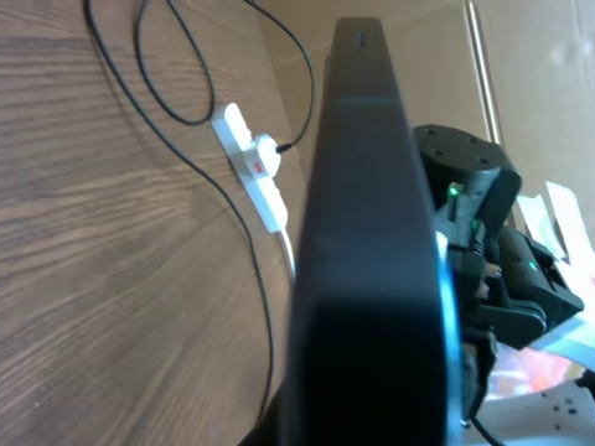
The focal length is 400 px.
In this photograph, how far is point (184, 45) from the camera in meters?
0.536

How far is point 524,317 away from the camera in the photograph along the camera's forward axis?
237 mm

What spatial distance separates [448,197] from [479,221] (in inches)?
1.18

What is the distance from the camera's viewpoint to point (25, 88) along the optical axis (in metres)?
0.292

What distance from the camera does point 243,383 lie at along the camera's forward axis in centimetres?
46.5

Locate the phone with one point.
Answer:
(367, 248)

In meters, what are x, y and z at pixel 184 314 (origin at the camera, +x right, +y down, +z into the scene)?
(-0.108, 0.087, 0.396)

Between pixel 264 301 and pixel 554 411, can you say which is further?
pixel 264 301

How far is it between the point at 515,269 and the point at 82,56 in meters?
0.379

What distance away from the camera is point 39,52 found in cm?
31.2

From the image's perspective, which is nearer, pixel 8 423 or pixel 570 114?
pixel 8 423

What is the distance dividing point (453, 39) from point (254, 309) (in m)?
0.682

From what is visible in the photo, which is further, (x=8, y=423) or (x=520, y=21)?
(x=520, y=21)

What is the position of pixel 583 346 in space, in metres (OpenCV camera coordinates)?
(0.207, 0.090, 0.273)

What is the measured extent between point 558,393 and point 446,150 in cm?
33.2

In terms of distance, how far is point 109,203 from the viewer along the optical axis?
13.43 inches

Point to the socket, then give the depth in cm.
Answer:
(254, 167), 57.1 cm

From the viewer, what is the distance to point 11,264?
253 millimetres

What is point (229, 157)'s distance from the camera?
0.578m
